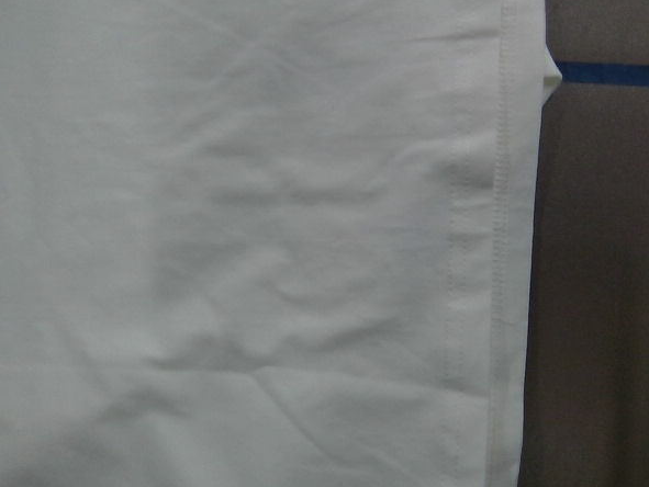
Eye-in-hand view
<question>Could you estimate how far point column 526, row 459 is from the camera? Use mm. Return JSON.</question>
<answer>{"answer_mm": 226}</answer>
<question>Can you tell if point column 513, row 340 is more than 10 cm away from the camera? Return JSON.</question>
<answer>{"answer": true}</answer>
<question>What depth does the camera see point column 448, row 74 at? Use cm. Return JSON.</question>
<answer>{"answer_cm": 24.1}</answer>
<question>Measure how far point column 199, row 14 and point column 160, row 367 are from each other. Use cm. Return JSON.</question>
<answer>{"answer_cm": 18.6}</answer>
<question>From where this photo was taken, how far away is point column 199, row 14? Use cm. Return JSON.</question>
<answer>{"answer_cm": 27.1}</answer>
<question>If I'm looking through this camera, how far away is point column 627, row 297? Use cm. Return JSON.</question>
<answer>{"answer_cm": 22.2}</answer>
